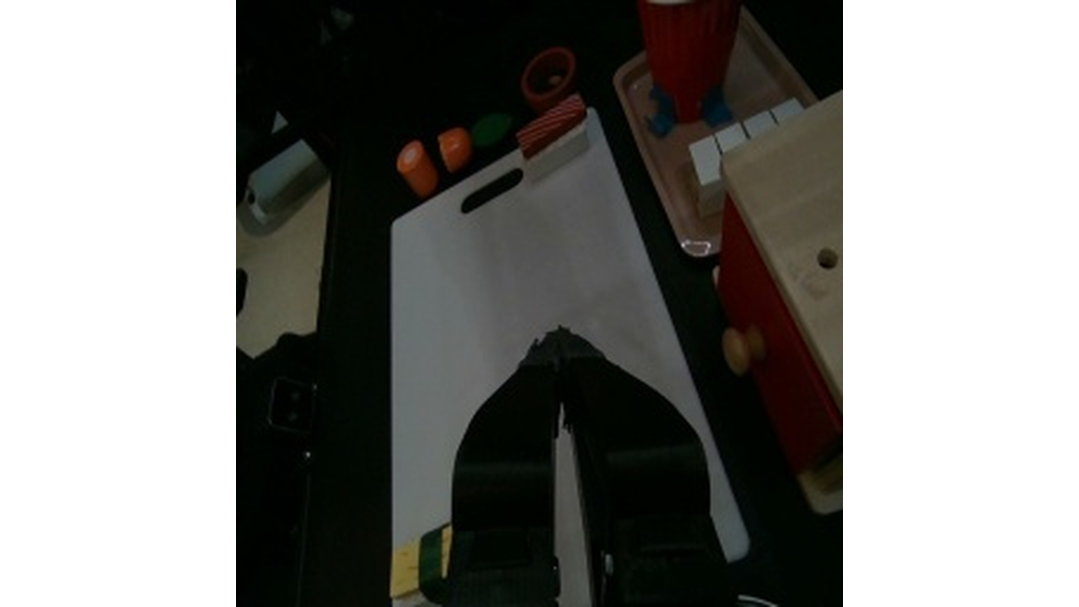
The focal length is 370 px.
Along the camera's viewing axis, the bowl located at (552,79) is 44.7 cm out.
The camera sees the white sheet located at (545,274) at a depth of 38.1 cm.
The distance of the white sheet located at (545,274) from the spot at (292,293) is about 38.3 cm.
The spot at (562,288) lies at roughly 36.9 cm from the camera.
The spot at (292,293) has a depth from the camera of 52.1 cm.
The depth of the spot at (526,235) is 40.6 cm.
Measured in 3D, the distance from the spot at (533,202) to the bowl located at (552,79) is 12.2 cm.
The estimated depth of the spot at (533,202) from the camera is 42.1 cm.
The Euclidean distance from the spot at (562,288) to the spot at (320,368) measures 29.4 cm.
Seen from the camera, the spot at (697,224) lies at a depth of 32.5 cm.
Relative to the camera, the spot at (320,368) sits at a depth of 43.2 cm.
